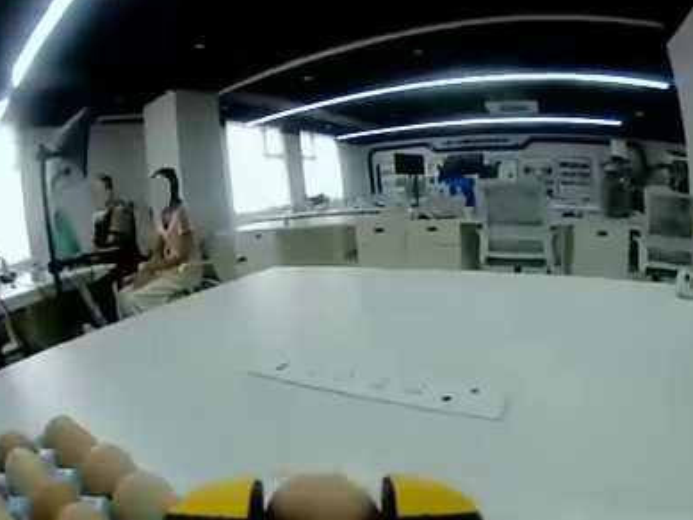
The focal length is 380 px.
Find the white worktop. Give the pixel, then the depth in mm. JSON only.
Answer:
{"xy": [497, 453], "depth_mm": 243}

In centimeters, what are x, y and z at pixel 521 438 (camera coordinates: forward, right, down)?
(25.5, 14.5, 14.0)

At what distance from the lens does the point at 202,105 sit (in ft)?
13.26

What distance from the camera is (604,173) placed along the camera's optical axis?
246.5cm

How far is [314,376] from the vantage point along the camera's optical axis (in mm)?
404

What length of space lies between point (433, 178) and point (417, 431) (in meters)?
6.14

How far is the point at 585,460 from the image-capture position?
0.21 m

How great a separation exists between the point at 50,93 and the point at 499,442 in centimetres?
468.9

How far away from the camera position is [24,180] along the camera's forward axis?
306.0 cm

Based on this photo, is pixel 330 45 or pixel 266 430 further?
pixel 330 45

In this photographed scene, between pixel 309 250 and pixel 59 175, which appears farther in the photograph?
pixel 309 250

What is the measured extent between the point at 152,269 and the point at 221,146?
2.75m

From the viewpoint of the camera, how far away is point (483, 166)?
5.06 m

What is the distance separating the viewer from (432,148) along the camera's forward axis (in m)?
6.31

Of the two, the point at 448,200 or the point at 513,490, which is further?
the point at 448,200

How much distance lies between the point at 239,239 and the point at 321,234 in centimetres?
77.6

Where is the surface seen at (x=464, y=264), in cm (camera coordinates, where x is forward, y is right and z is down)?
(244.3, 79.2, 1.8)

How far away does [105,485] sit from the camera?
6.54 inches
